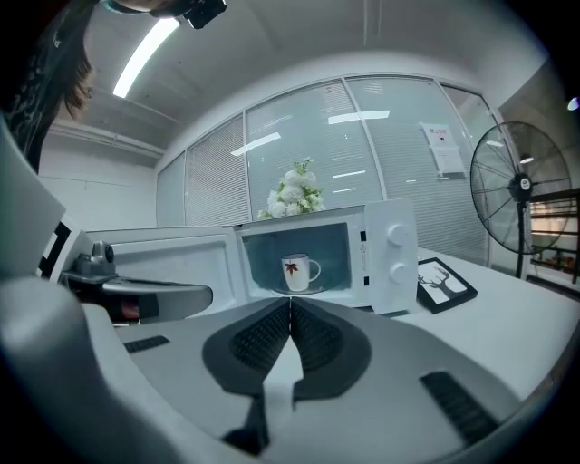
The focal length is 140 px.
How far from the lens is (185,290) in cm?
12.0

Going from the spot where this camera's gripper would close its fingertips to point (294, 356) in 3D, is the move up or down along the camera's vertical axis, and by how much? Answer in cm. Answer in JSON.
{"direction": "down", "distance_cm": 16.6}

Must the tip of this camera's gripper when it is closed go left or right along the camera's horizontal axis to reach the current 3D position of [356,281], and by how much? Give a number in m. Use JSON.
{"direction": "right", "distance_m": 0.159}

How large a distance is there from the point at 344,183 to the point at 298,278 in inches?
32.75

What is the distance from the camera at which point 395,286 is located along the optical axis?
0.227 metres

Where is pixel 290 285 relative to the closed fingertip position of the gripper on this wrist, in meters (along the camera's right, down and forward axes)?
(0.007, 0.101, 0.255)

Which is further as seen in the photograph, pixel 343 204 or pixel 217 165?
pixel 217 165

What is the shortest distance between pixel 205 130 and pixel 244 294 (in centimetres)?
208.9

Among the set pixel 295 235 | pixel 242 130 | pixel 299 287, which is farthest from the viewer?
pixel 242 130

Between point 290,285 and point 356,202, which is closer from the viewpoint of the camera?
point 290,285

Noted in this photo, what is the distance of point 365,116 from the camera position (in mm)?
838

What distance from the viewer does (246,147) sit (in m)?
1.200

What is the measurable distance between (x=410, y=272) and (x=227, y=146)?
1.728 metres

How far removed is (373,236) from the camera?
25.5cm

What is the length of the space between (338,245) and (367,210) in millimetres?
282

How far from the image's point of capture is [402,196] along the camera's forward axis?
0.795m

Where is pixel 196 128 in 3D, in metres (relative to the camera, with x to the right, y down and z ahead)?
(-1.372, -1.484, 1.483)

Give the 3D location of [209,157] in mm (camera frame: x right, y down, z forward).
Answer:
(-960, -869, 1382)

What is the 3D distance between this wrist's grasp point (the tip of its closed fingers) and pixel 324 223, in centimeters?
22.4

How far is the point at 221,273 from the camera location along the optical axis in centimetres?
30.8

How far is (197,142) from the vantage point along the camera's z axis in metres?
1.477

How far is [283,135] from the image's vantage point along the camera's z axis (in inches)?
42.19

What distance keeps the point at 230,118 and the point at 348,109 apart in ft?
4.185

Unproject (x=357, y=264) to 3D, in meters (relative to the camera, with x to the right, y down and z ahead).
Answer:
(0.150, 0.077, 0.285)

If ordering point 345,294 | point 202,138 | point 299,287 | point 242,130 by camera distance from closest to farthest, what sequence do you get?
point 345,294 → point 299,287 → point 242,130 → point 202,138

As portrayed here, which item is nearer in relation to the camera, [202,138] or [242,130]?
[242,130]

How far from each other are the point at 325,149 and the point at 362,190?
431 mm
